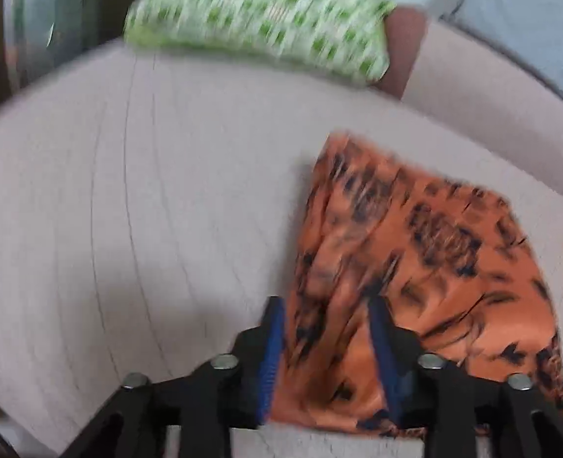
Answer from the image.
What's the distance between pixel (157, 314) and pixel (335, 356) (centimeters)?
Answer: 11.5
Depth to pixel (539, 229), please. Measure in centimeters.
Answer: 36.3
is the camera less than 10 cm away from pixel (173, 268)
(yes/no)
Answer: No
